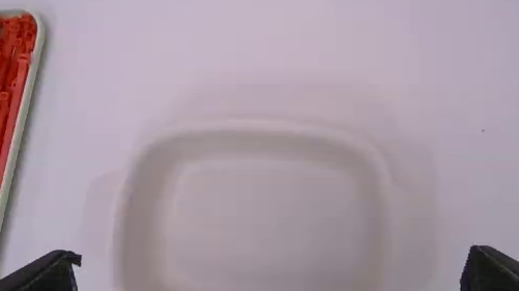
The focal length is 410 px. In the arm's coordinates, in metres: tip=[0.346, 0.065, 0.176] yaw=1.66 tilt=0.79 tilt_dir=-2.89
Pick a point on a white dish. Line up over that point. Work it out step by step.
White dish: pixel (259, 222)
Going straight down, the gripper lands at: (320, 264)
Error right in the picture ≈ -0.044 m
Error up in the picture ≈ 0.030 m
Picture right, in the arm's axes = (cos(yaw), sin(yaw)) = (cos(1.66), sin(1.66)) = (-0.089, 0.996)
Picture up, in the arm's axes = (-sin(yaw), cos(yaw)) = (-0.996, -0.089)
Move = error right × picture right + error up × picture up = -0.044 × (-0.089, 0.996) + 0.030 × (-0.996, -0.089) = (-0.026, -0.046) m
New position = tip + move = (0.346, 0.065) + (-0.026, -0.046) = (0.320, 0.019) m
Distance to move = √((-0.026)² + (-0.046)²) = 0.053 m
Lined up before the move (within 0.02 m)? 0.053 ≥ 0.02, so no
